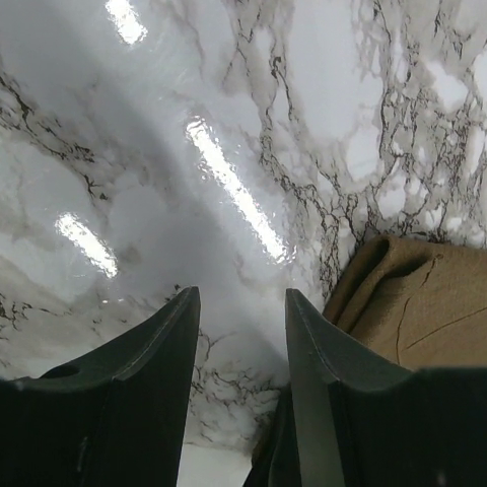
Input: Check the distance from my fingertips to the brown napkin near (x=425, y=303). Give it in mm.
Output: Approx. 207 millimetres.
